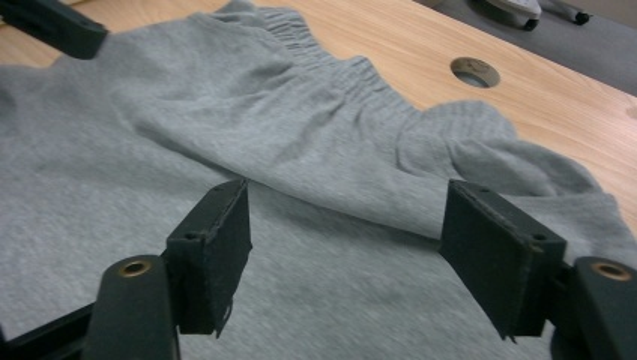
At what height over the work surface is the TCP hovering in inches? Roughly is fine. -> Around 4 in
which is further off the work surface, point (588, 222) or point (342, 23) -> Point (588, 222)
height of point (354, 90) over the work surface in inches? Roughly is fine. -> Around 1 in
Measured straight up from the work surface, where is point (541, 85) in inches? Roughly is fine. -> Around 0 in
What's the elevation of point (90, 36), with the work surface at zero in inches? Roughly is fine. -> Around 3 in
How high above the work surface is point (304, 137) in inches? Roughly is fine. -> Around 1 in
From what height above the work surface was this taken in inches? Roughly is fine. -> Around 7 in
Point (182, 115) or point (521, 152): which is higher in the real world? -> Point (521, 152)
